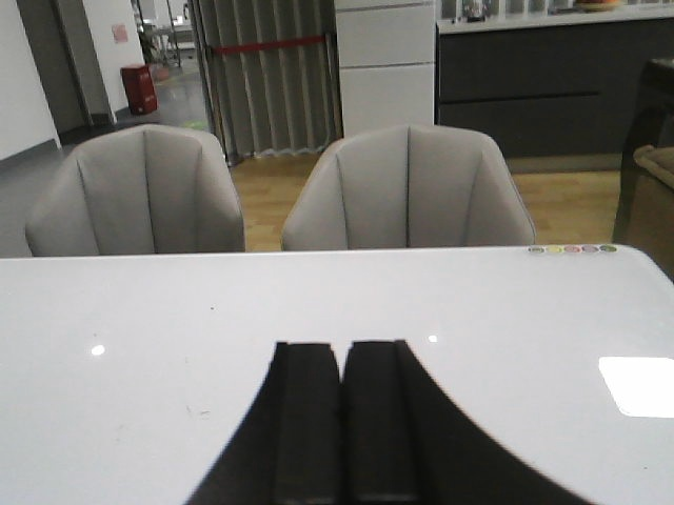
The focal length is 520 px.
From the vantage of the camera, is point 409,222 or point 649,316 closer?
point 649,316

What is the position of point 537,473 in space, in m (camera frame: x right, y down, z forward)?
(0.029, 0.033, 0.075)

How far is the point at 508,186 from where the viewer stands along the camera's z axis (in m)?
0.967

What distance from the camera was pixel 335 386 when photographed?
0.320 feet

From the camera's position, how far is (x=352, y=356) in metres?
0.108

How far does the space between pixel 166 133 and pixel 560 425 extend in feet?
3.277

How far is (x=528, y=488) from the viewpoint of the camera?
0.234 feet

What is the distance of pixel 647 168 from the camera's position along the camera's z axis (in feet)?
5.111

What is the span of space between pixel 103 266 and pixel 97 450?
448 mm

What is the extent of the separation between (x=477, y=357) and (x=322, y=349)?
57.6cm

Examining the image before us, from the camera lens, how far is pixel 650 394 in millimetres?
569

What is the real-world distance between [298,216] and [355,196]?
0.406 ft

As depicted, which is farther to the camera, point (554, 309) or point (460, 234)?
point (460, 234)

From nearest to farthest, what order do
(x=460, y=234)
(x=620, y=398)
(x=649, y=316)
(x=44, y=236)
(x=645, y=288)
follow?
(x=620, y=398) → (x=649, y=316) → (x=645, y=288) → (x=460, y=234) → (x=44, y=236)

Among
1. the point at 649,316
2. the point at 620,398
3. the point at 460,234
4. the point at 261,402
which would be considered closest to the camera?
the point at 261,402

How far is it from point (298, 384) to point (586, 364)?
0.615m

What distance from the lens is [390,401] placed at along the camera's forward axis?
0.095m

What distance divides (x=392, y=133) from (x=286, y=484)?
3.318 ft

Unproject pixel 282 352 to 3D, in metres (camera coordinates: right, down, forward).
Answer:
(-0.010, 0.023, 0.107)

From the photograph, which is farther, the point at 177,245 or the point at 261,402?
the point at 177,245

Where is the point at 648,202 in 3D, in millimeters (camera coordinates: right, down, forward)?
(933, -112, 1552)

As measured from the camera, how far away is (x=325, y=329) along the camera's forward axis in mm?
713

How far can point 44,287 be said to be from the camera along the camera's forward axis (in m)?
0.875
